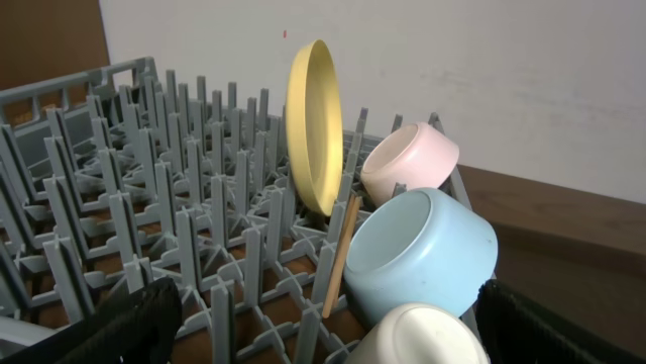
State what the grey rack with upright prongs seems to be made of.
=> Plastic
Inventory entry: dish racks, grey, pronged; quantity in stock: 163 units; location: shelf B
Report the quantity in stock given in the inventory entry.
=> 163 units
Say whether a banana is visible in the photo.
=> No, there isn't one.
What's the distance to the spot at <578, 169> from the camera position? A rough figure will do. Reply in plain English.
=> About 57 centimetres.
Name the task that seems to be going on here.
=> Loading or unloading a dish rack
